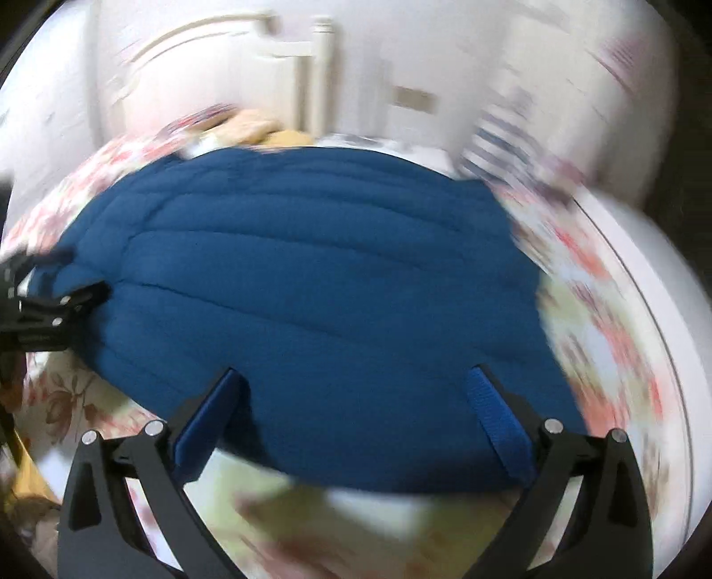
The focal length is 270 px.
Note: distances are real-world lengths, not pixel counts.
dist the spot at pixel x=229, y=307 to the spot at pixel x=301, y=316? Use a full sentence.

Taking depth into account, the spot at pixel x=229, y=307 and the spot at pixel x=301, y=316 are 4.2 centimeters apart.

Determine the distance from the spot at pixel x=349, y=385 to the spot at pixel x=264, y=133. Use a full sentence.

The distance from the spot at pixel x=349, y=385 to the spot at pixel x=264, y=133 is 114.1 centimeters.

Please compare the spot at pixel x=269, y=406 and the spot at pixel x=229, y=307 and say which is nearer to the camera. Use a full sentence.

The nearer to the camera, of the spot at pixel x=269, y=406 and the spot at pixel x=229, y=307, is the spot at pixel x=269, y=406.

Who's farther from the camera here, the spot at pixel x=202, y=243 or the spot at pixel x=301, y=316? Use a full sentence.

For the spot at pixel x=202, y=243 versus the spot at pixel x=301, y=316, the deeper object is the spot at pixel x=202, y=243.

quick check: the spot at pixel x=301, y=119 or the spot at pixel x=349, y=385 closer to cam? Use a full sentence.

Checking the spot at pixel x=301, y=119 against the spot at pixel x=349, y=385, the one with less depth is the spot at pixel x=349, y=385.

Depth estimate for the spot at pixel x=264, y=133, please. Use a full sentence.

Looking through the camera, the spot at pixel x=264, y=133 is about 94.4 centimeters away.

